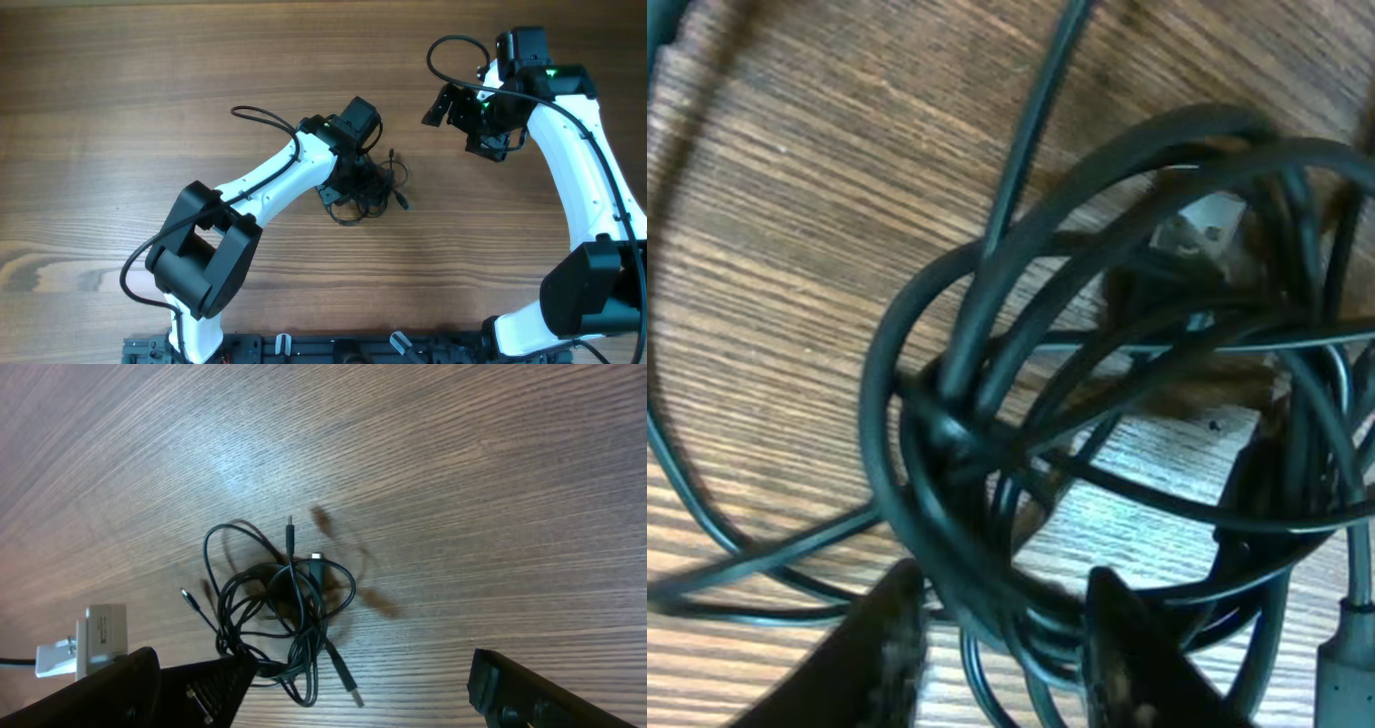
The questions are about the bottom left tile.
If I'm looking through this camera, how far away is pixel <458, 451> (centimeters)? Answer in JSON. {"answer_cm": 19.8}
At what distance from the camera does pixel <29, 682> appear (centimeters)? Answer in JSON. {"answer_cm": 62.0}
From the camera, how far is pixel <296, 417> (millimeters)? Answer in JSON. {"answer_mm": 231}
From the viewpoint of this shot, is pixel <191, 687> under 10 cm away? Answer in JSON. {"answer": false}
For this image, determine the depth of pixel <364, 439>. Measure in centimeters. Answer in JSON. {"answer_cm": 21.8}
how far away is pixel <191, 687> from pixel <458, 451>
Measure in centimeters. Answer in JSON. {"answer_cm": 22.9}
